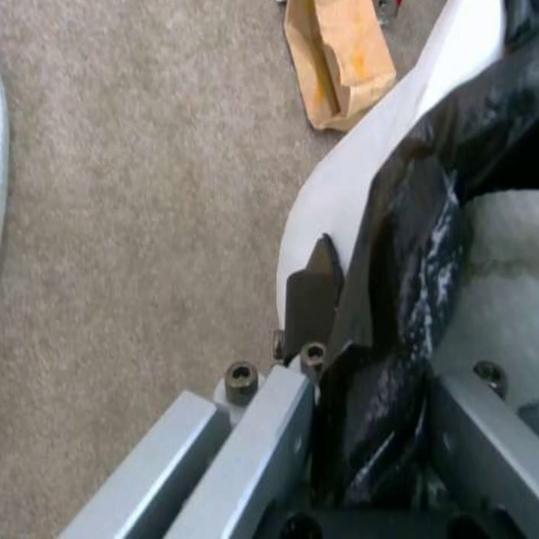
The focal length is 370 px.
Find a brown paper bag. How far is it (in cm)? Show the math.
Location: (344, 66)
Endpoints: (295, 67), (386, 42)
Span in pixels = √((386 - 295)² + (67 - 42)²) = 94 px
Real span ≈ 12.1 cm
Distance from the camera = focal length · real span / span in pixels = 370 · 12.1 / 94 = 47.6 cm
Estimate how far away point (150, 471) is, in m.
0.067
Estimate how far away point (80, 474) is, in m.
0.270
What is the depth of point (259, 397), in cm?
8.3
